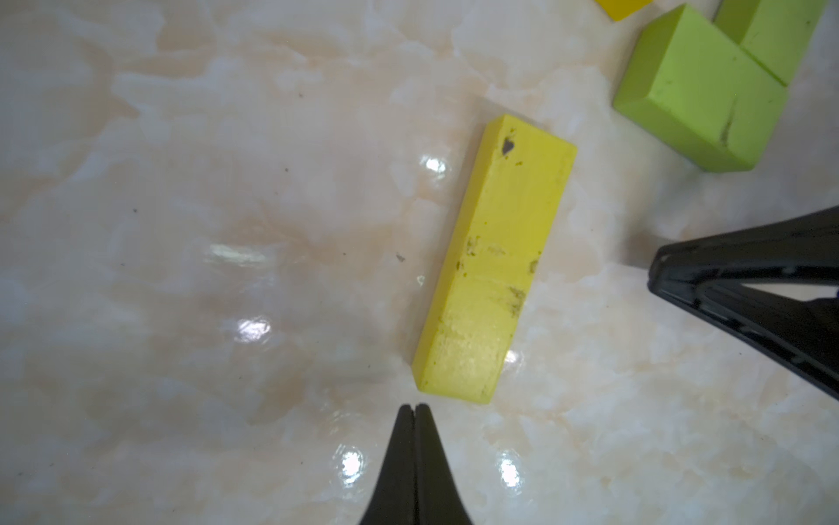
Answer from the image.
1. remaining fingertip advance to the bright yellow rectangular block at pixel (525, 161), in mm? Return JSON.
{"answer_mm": 32}
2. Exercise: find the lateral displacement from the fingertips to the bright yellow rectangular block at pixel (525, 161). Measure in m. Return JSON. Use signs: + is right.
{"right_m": 0.03}
